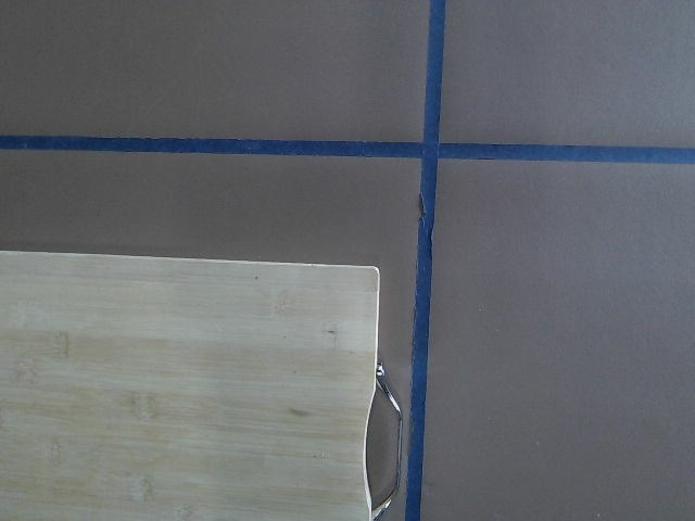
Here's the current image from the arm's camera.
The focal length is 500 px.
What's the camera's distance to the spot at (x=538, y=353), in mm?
334 mm
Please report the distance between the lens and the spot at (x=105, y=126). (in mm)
356 mm
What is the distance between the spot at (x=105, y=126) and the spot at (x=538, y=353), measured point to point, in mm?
338 mm
